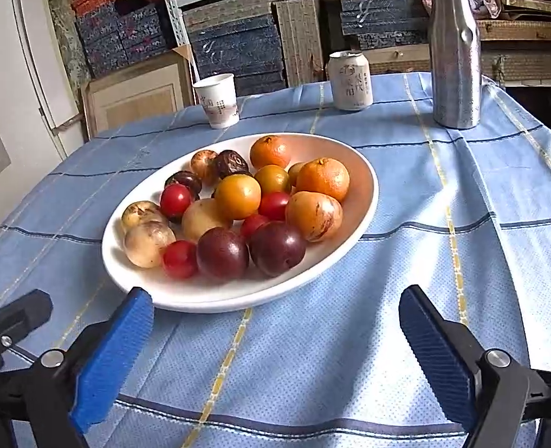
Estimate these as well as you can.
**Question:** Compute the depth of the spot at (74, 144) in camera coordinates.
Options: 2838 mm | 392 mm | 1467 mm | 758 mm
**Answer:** 1467 mm

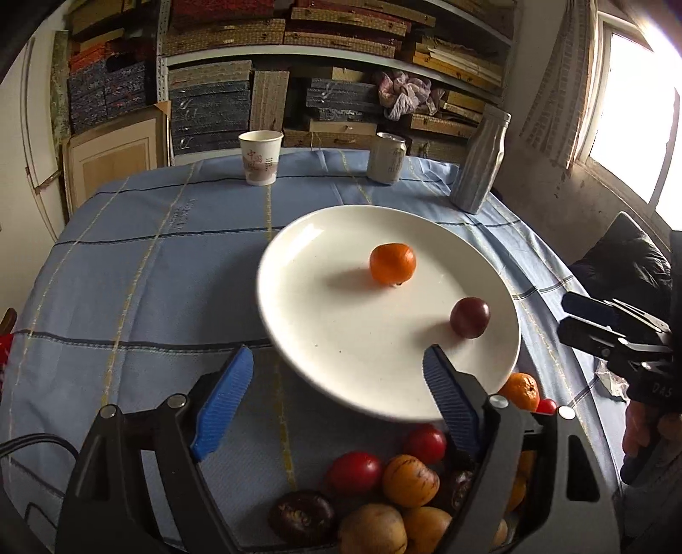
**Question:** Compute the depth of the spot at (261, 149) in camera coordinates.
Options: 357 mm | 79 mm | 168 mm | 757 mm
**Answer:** 357 mm

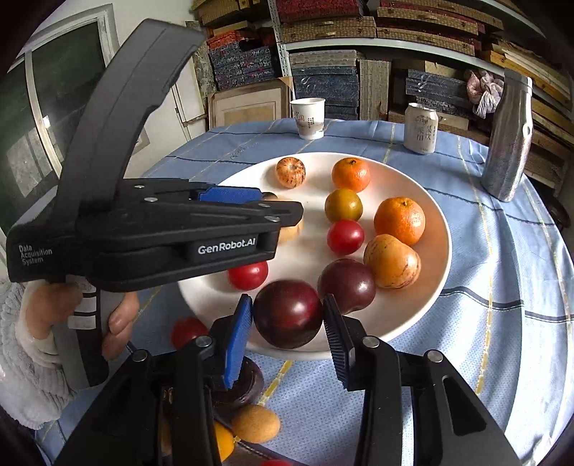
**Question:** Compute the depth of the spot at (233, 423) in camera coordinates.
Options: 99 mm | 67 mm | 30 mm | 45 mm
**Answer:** 99 mm

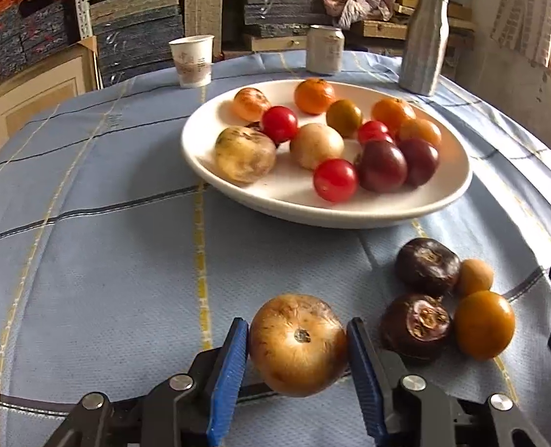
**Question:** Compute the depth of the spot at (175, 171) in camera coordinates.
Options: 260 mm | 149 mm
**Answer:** 260 mm

